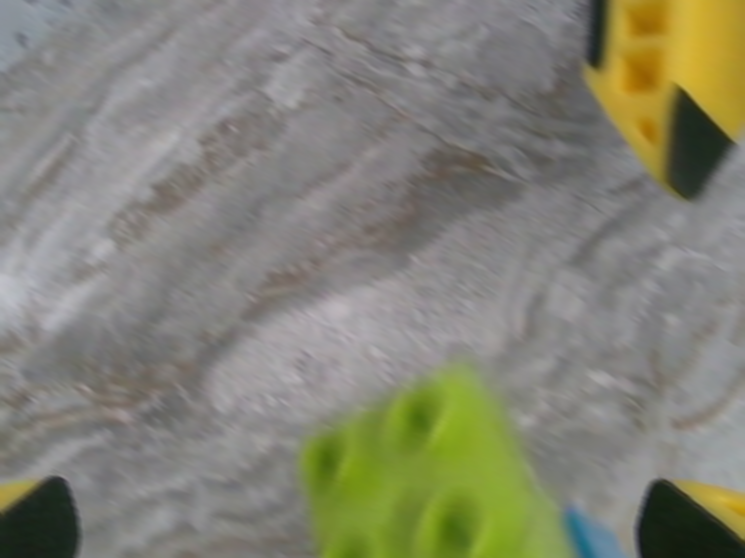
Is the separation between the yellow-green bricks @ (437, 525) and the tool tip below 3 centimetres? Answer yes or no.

Yes.

